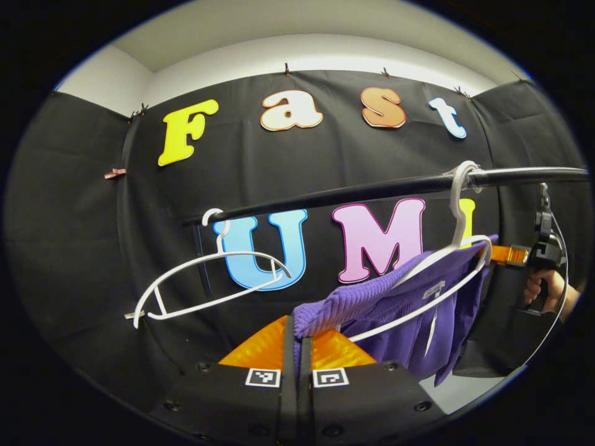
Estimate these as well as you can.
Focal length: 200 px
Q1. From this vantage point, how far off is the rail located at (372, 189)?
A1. I'd say 170 millimeters.

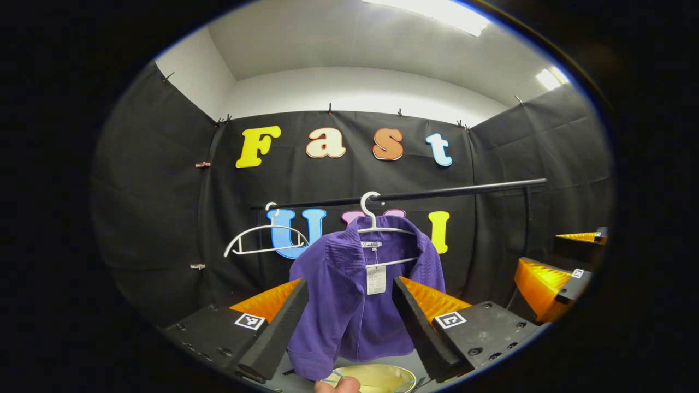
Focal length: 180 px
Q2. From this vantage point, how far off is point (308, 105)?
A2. I'd say 1073 millimeters.

